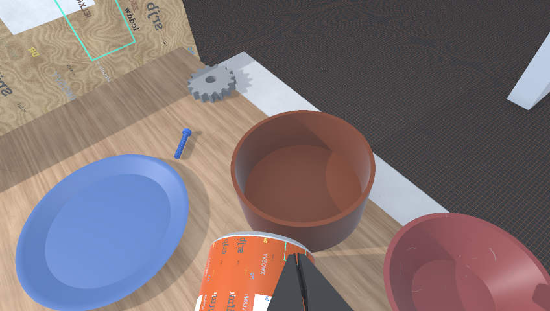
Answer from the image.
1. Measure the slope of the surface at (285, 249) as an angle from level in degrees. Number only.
28
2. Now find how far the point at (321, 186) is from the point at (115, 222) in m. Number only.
0.188
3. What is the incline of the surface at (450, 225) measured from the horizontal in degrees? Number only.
55
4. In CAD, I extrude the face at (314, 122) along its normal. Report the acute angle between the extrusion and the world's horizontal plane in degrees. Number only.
1
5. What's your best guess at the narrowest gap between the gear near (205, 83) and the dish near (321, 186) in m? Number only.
0.102
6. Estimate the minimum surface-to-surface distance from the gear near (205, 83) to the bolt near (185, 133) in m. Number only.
0.048
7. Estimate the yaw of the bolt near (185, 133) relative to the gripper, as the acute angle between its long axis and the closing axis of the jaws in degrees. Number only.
79
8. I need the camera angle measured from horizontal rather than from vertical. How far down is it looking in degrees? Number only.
52
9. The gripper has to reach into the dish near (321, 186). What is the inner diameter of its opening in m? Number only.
0.107
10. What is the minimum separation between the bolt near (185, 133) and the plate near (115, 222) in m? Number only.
0.013
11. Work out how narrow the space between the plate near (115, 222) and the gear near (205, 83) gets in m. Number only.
0.094
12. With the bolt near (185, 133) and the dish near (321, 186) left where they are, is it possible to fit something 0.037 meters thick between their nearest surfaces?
Yes.
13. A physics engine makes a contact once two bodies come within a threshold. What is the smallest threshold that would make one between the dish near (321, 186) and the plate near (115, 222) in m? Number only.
0.046
